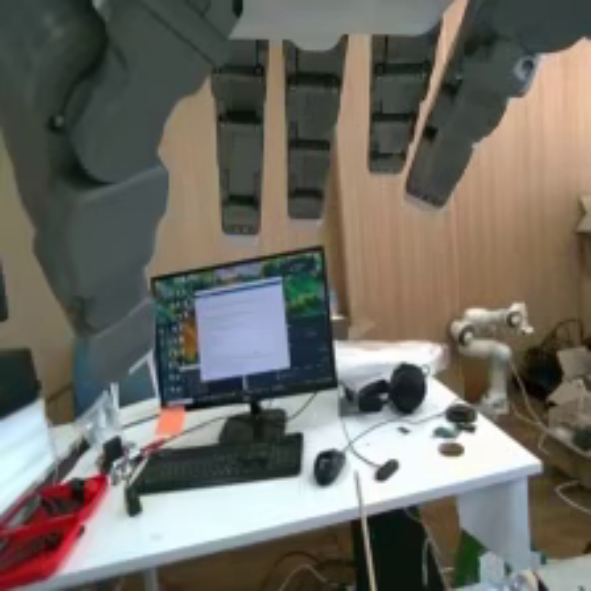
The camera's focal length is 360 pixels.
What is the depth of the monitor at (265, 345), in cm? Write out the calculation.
Real size: about 54.0 cm
Edges: (155, 364), (330, 335)
Size in pixels = sqrt((330 - 155)^2 + (364 - 335)^2) = 177 px
Depth = focal length * real size / size in pixels = 360 * 54.0 / 177 = 109.8 cm
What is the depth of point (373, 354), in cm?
115.5
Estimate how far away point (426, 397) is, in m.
1.127
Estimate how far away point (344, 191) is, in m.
2.600
